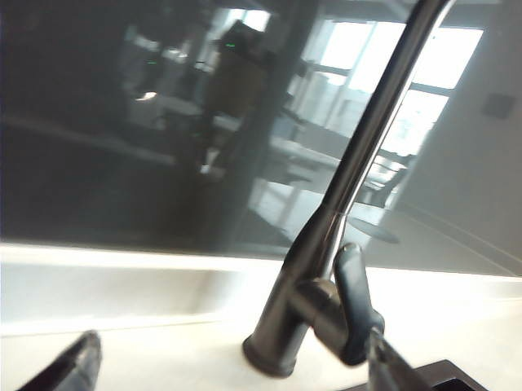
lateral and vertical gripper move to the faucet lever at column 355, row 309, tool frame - right 6.4 centimeters, down 9.8 centimeters
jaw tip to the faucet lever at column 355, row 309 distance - 15.9 centimeters
